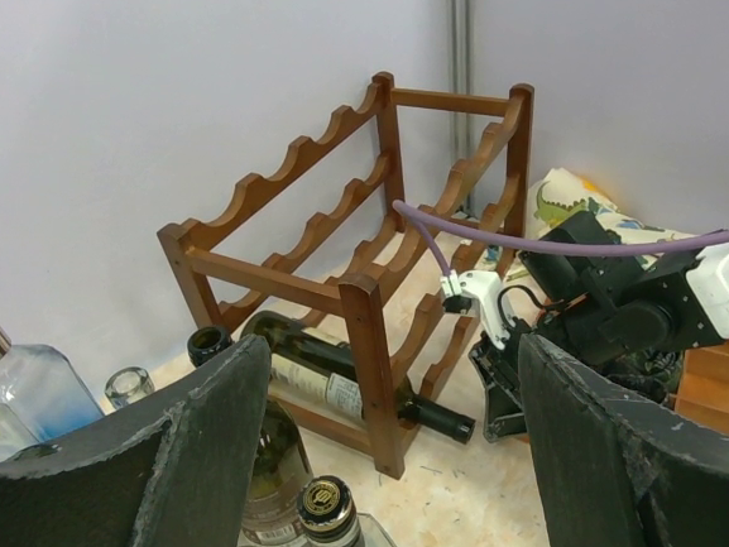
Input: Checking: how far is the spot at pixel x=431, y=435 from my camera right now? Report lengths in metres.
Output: 0.617 metres
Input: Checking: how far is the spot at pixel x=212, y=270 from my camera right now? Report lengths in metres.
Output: 0.514 metres
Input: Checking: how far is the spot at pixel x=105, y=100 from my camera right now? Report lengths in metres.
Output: 0.596 metres
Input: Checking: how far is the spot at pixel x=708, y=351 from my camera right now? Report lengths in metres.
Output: 0.603 metres
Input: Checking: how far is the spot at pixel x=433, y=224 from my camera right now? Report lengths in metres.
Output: 0.493 metres
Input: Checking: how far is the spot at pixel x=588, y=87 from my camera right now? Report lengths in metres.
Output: 0.734 metres
